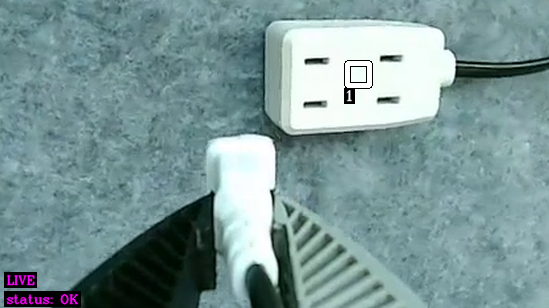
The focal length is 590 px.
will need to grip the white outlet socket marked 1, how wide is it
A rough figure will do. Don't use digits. three centimetres
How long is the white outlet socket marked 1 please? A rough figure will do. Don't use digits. six centimetres
